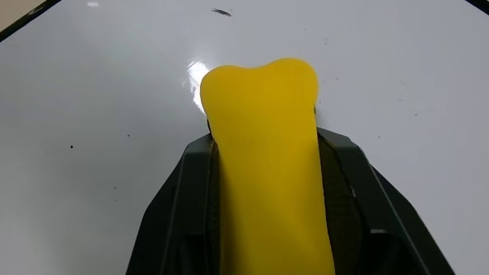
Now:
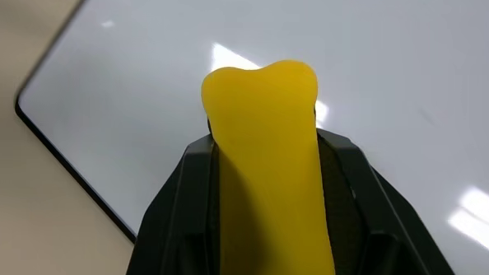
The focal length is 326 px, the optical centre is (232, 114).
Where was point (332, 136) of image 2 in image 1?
on the gripper
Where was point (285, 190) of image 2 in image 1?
moved
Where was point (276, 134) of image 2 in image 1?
moved
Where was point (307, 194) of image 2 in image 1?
moved
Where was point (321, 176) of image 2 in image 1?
on the gripper
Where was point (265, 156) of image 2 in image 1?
moved
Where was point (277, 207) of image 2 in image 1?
moved
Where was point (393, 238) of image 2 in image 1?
on the gripper
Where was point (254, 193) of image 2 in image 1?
moved
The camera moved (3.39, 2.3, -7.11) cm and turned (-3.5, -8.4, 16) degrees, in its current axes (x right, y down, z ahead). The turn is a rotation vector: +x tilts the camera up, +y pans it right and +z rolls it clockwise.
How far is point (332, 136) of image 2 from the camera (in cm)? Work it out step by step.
Same point in image 1: it moves with the camera, so can't triangulate
Estimated depth ≈ 9.3 cm
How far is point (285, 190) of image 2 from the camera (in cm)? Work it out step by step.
Same point in image 1: it moved, so can't triangulate
Estimated depth ≈ 8.6 cm
